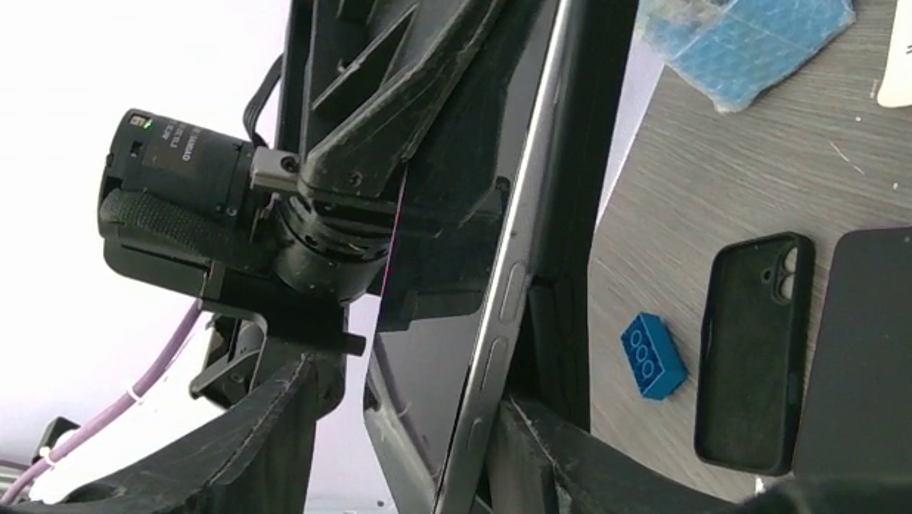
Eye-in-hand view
[request] How far sideways must you move the gripper to be aligned with the blue case at x=653, y=355?
[reply] 18.8 centimeters right
[request] State the distance between the gripper fingertips and the black phone case at x=753, y=359.
[reply] 34.1 centimeters
[request] Determine whether the purple-edged phone at x=900, y=273 is within 49 centimeters of the end-effector fingertips. Write 1 for yes and 0 for no.
[reply] 1
[request] How much approach distance remains between the fingertips and the blue case at x=653, y=355?
[reply] 20.0 centimeters
